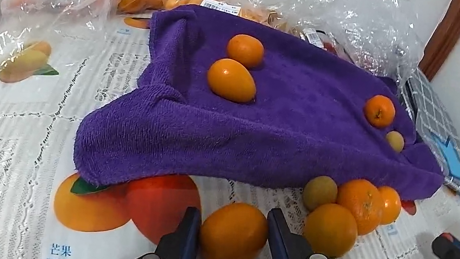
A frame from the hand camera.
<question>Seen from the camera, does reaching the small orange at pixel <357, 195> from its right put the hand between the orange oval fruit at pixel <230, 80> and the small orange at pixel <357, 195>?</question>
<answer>No</answer>
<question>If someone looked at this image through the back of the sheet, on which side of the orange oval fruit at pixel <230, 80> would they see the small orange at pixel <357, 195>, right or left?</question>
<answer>Left</answer>
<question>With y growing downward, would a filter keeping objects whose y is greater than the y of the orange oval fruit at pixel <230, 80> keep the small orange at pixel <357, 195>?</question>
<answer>Yes</answer>
